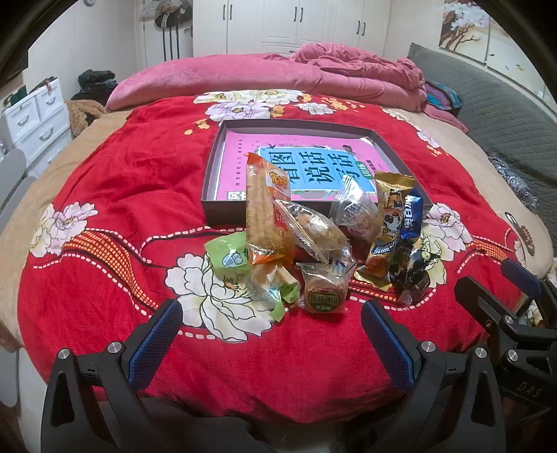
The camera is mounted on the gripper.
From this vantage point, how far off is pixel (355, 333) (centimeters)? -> about 16.6 cm
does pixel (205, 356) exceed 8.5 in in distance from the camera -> nope
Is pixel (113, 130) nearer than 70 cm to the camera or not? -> yep
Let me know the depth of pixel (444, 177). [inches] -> about 13.1 in
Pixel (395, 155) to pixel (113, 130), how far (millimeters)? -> about 680 mm
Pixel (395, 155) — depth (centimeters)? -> about 31.8 cm
